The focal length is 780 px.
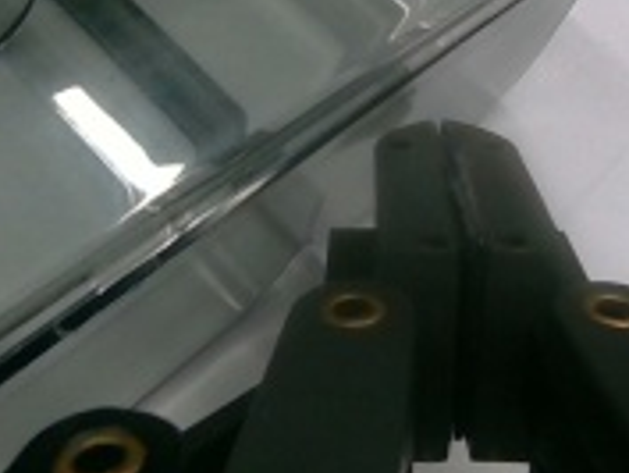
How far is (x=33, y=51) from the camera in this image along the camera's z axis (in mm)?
130

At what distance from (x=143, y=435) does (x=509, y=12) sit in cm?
7.0

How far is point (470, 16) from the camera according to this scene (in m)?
0.09

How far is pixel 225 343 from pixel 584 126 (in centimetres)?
8.6

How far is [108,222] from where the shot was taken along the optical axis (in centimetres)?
12.0

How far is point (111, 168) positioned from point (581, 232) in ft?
0.26

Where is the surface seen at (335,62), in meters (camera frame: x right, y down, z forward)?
(0.004, -0.032, 0.140)

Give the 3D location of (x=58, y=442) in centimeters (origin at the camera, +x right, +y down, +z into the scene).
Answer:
(-1.9, 1.5, 6.1)

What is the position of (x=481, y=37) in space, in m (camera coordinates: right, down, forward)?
(0.022, -0.026, 0.096)

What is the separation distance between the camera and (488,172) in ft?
0.30

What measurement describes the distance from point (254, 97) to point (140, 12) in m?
0.03

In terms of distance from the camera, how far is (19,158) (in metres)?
0.12

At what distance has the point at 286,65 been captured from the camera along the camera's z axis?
13.8cm

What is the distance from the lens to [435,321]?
0.259ft

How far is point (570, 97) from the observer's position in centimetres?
14.8

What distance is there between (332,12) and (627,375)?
102mm

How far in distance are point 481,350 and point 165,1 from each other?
93 mm

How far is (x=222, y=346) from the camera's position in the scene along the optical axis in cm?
9.9
